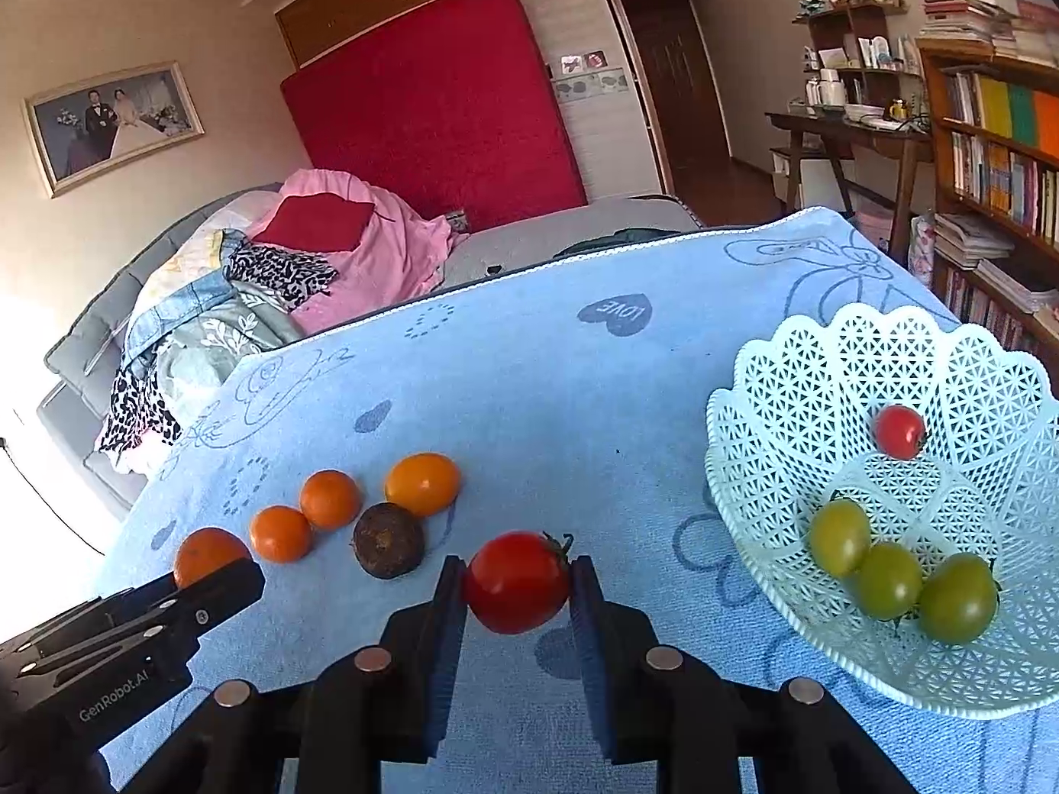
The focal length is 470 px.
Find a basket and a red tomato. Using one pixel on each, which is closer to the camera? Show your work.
Basket: pixel (770, 441), depth ≈ 19.2 cm
Red tomato: pixel (518, 581), depth ≈ 10.9 cm
Comparison: 10.9 < 19.2
Closer: red tomato
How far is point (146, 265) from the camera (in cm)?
137.8
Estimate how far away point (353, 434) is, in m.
0.35
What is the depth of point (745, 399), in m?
0.19
